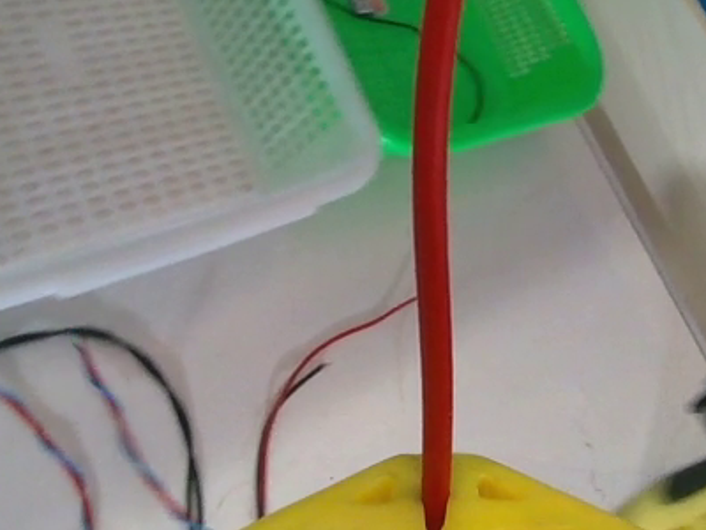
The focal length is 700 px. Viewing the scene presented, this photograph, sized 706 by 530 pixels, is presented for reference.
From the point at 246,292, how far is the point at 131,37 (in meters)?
0.194

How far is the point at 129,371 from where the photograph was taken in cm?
43.2

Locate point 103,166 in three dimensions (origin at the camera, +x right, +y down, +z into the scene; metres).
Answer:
(-0.157, -0.063, 0.457)

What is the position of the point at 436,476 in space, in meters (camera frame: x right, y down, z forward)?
(0.009, 0.024, 0.078)

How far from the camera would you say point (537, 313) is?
1.883 ft

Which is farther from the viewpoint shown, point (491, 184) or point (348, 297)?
point (491, 184)

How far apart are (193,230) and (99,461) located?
5.91 inches

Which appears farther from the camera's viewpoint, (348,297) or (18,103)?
(348,297)

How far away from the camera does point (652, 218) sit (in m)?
0.708

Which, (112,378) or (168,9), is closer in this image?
(112,378)

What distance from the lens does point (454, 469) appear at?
0.280 ft

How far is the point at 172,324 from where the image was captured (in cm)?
45.0

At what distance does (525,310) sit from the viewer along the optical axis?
57.0 centimetres

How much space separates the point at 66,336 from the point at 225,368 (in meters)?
0.094

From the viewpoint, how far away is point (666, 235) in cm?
71.0

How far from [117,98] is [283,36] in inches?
4.66

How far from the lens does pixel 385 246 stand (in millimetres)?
532
